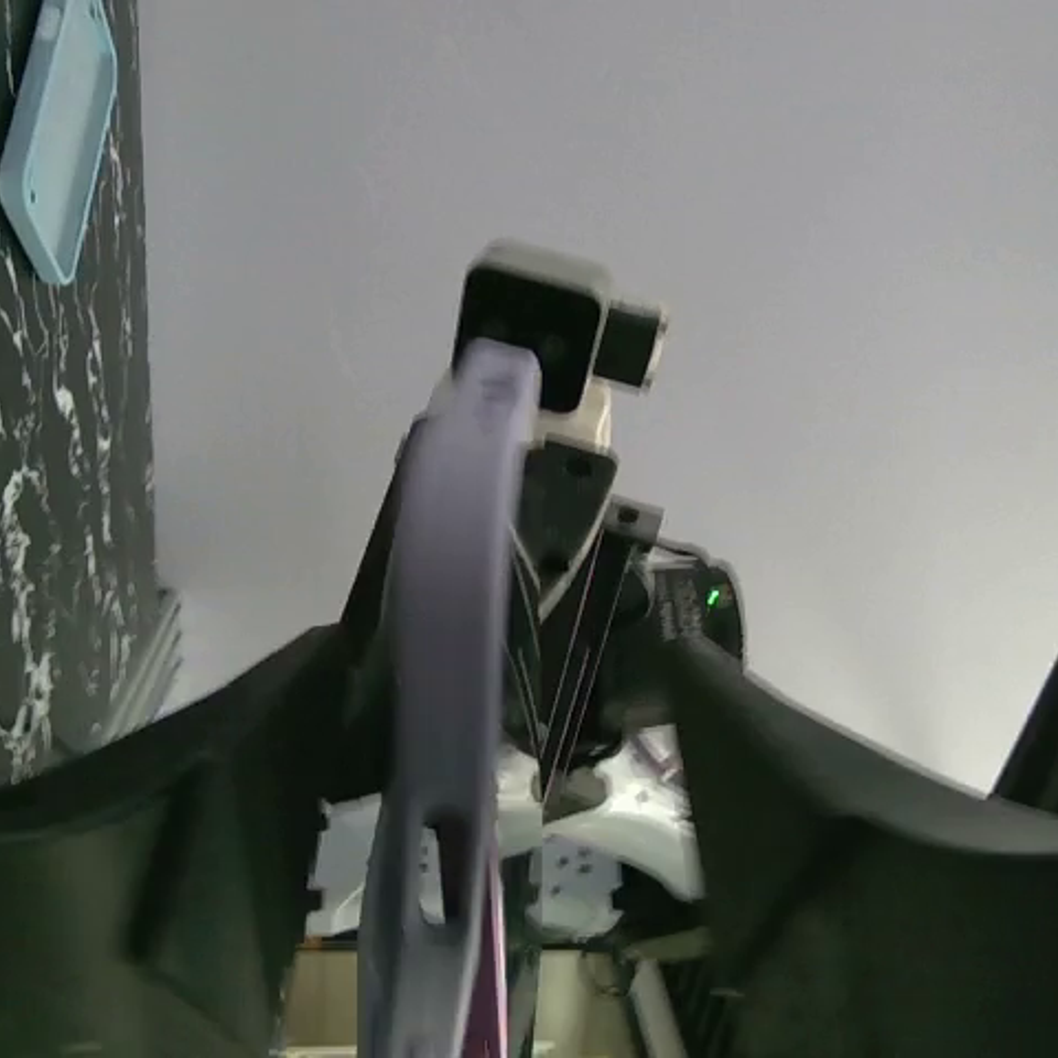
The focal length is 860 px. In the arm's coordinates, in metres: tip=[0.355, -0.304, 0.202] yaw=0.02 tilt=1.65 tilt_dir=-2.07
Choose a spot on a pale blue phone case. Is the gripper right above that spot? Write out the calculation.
Pale blue phone case: pixel (54, 148)
Going straight down, the gripper lands: left of the picture
Offset right in the picture ≈ -0.263 m (as if seen from straight overhead; perspective puts the point's pixel right of the landing spot)
Offset up in the picture ≈ -0.252 m
Picture right, in the arm's axes = (cos(yaw), sin(yaw)) = (cos(0.02), sin(0.02)) = (1.000, 0.020)
Picture up, in the arm's axes = (-sin(yaw), cos(yaw)) = (-0.020, 1.000)
Move = offset right × picture right + offset up × picture up = -0.263 × (1.000, 0.020) + (-0.252) × (-0.020, 1.000) = (-0.258, -0.257) m
Goal = tip + move = (0.355, -0.304) + (-0.258, -0.257) = (0.097, -0.561) m
Length of the move = √((-0.258)² + (-0.257)²) = 0.364 m
Lined up (within 0.02 m)? 0.364 ≥ 0.02, so no
